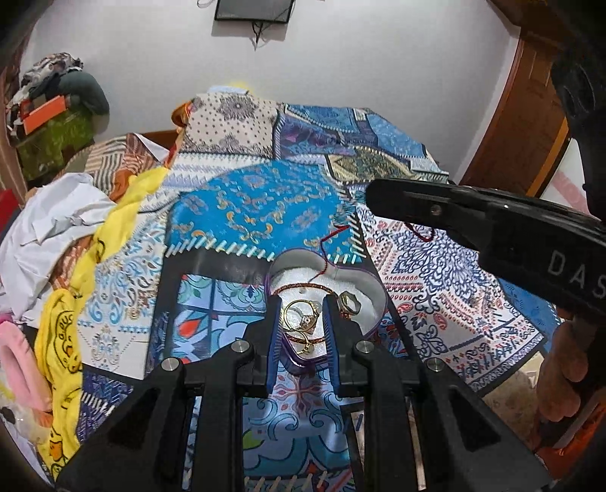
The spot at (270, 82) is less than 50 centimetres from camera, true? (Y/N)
N
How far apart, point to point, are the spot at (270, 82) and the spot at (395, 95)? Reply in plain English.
Roughly 85.5 centimetres in a straight line.
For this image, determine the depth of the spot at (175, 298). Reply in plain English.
Depth: 17.1 centimetres.
